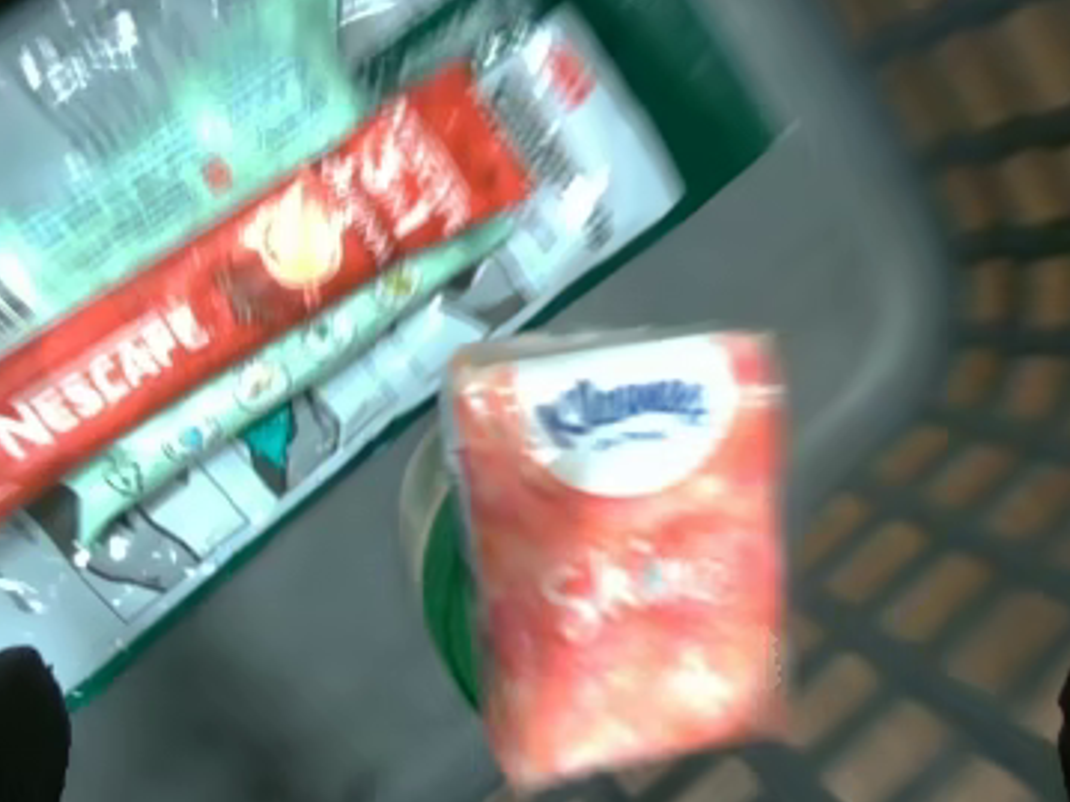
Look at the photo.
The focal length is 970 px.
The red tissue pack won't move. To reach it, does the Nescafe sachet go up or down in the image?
down

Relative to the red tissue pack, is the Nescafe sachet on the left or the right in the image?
left

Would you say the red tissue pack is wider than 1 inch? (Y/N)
Y

